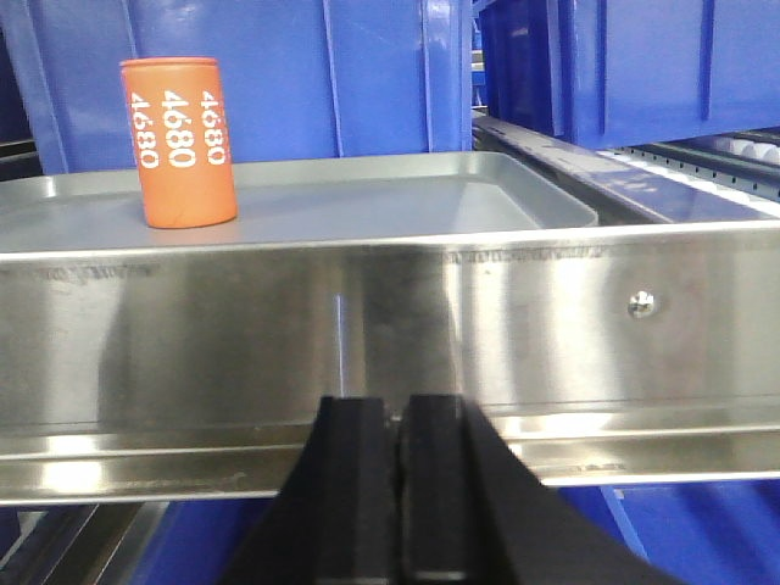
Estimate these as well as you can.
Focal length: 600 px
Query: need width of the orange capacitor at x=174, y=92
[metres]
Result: roughly 0.045 metres
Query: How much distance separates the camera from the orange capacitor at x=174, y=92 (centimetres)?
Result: roughly 29.0 centimetres
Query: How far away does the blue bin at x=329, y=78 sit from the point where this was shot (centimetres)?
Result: roughly 43.8 centimetres
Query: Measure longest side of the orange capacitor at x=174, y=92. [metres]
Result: roughly 0.082 metres
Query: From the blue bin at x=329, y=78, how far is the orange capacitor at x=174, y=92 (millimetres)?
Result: roughly 168 millimetres
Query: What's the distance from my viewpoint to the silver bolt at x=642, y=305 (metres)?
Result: roughly 0.197 metres
